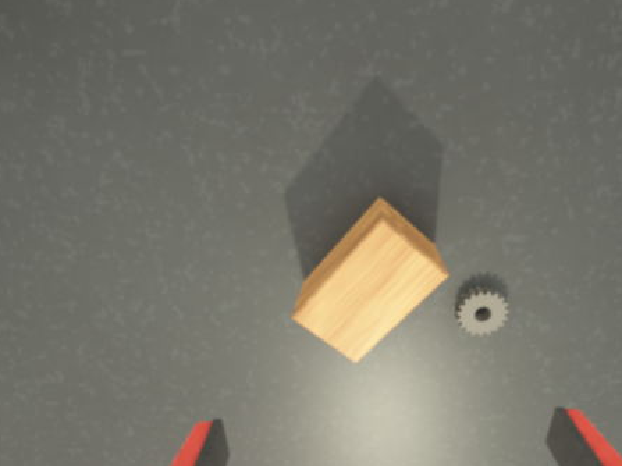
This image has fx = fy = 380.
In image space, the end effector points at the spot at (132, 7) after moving up.
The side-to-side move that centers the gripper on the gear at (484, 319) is 7.9 cm right.
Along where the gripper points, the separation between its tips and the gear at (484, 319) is 14.0 cm.
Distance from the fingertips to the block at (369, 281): 10.3 cm.
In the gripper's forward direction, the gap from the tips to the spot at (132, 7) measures 15.8 cm.
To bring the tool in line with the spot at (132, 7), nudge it left.
